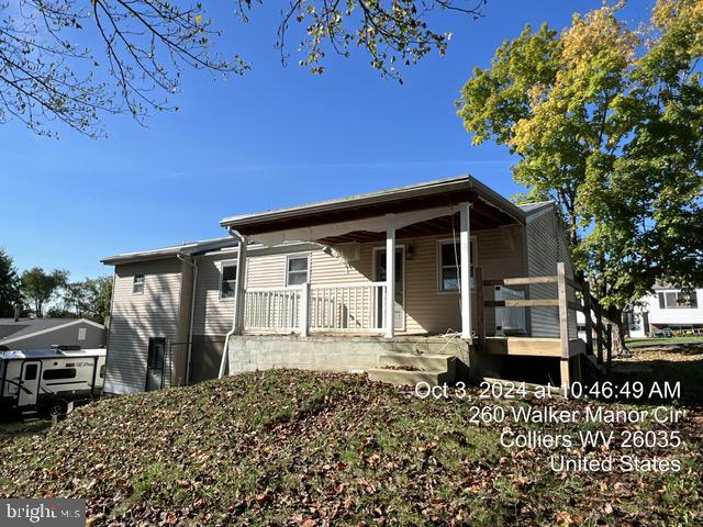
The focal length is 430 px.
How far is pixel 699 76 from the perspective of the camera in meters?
15.3

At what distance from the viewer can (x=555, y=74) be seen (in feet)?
62.9

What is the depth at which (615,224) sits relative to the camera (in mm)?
14383

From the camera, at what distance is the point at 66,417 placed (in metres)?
9.12

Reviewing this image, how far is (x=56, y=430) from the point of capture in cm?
814

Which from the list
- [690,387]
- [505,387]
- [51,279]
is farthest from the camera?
[51,279]

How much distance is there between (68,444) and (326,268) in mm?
7613

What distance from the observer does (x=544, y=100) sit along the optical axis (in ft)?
61.4

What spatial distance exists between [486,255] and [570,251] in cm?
710

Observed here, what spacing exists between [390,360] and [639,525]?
469cm

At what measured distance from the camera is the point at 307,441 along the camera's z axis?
529cm

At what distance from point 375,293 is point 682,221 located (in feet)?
35.8

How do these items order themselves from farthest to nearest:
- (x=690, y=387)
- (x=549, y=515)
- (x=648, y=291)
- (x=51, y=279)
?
1. (x=51, y=279)
2. (x=648, y=291)
3. (x=690, y=387)
4. (x=549, y=515)

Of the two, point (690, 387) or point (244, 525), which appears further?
point (690, 387)

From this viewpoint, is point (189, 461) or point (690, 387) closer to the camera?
point (189, 461)

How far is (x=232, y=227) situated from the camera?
35.2 ft

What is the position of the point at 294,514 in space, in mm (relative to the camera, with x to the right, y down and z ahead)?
(-513, 2278, 3924)

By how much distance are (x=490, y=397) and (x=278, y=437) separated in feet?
9.71

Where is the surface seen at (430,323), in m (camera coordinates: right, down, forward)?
(1.93, 1.47, 10.65)

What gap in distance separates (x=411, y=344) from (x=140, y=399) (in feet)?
18.6

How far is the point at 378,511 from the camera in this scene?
3758mm

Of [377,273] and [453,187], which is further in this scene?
[377,273]

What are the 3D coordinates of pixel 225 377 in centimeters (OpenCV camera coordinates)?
(-274, 248, 942)
